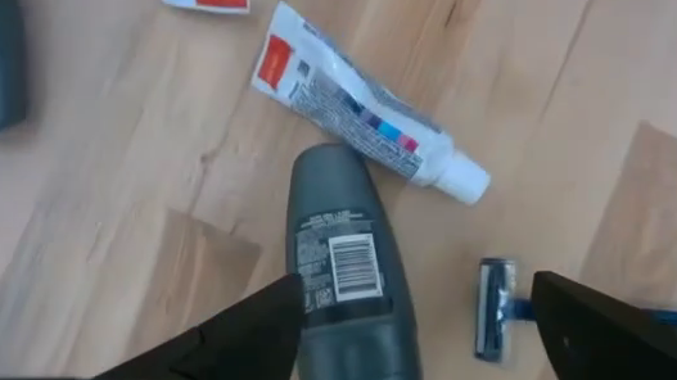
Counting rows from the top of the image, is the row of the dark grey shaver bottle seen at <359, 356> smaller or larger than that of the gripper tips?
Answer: Larger
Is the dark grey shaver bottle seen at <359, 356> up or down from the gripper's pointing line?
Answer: Down
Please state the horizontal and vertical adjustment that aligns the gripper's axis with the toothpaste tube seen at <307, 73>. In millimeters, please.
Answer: 39 mm left, then 51 mm up
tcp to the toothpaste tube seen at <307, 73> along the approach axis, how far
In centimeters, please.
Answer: Approx. 6 cm
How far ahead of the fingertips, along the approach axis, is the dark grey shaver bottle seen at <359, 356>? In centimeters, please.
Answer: Approx. 1 cm
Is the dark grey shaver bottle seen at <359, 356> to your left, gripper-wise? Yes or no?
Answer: Yes
